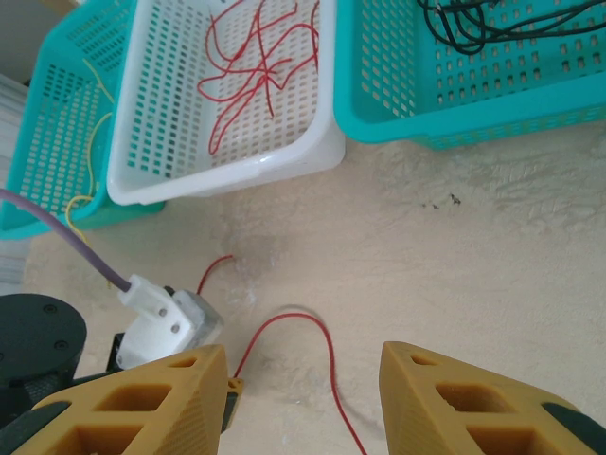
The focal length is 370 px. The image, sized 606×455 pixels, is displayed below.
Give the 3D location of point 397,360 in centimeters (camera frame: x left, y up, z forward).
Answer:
(-2.1, -2.9, 8.0)

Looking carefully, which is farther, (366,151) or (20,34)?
(20,34)

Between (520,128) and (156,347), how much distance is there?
0.300 metres

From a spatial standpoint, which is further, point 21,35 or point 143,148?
point 21,35

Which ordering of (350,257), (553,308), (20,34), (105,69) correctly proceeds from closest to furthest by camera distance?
1. (553,308)
2. (350,257)
3. (105,69)
4. (20,34)

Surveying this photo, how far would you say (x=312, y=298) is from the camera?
0.346m

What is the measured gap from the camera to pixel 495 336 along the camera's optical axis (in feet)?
0.859

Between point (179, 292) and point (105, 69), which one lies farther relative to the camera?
point (105, 69)

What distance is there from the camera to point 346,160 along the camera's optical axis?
363 mm

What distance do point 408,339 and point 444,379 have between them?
0.773 feet

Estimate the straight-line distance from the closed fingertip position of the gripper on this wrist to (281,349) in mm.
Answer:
271

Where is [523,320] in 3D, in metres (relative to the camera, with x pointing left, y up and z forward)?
(-0.153, -0.066, 0.255)

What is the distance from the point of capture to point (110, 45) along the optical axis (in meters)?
0.603

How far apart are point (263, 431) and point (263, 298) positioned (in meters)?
0.121

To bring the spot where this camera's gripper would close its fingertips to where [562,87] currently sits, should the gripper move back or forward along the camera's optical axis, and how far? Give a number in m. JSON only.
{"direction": "forward", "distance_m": 0.087}

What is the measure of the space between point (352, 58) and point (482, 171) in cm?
13.5

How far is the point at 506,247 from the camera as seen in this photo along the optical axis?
27.2 centimetres

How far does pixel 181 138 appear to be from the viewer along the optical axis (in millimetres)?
450

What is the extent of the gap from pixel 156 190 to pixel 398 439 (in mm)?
308

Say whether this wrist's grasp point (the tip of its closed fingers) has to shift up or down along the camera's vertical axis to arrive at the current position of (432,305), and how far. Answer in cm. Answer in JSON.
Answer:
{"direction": "down", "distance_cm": 2.9}

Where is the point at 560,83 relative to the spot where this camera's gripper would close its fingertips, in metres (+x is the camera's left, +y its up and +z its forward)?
(-0.126, 0.103, 0.087)

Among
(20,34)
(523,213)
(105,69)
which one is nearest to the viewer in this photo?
(523,213)

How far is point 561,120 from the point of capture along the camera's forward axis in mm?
254

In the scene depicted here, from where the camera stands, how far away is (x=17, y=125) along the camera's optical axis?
0.755 m

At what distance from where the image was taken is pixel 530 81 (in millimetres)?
286

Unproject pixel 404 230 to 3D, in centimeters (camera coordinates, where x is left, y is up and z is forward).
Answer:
(-8.8, -0.5, 31.5)

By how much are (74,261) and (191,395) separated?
0.622m
